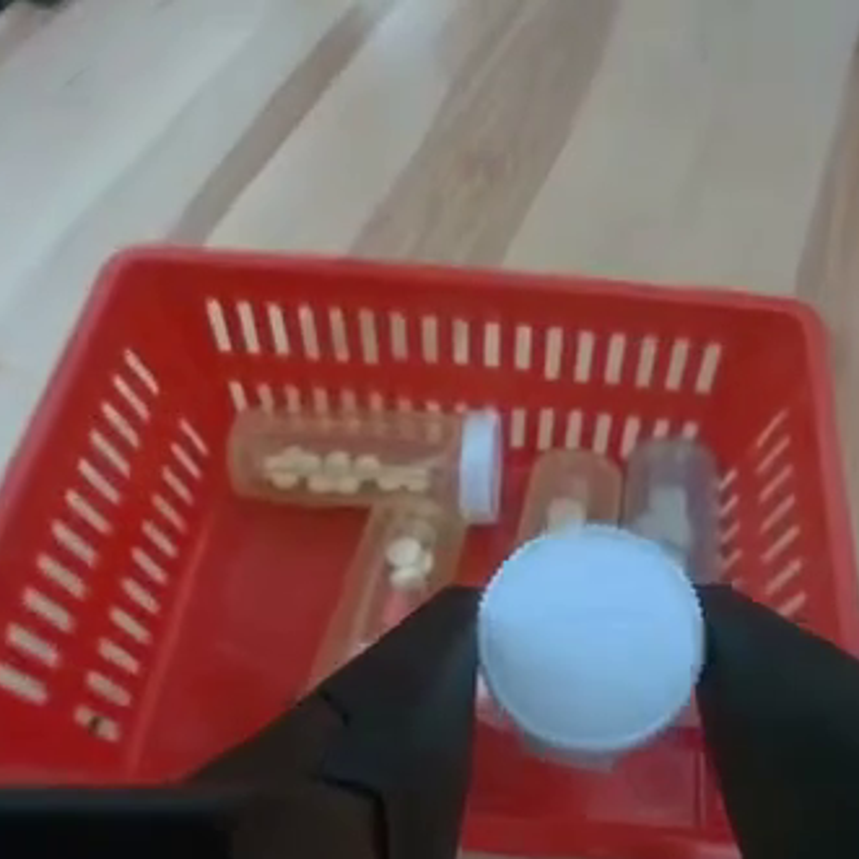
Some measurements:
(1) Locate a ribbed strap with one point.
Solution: I can't answer that: there isn't a ribbed strap in the photo.
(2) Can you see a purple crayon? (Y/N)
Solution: N
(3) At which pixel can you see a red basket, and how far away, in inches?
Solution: <89, 561>, 6.8in
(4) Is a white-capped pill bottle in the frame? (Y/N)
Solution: Y
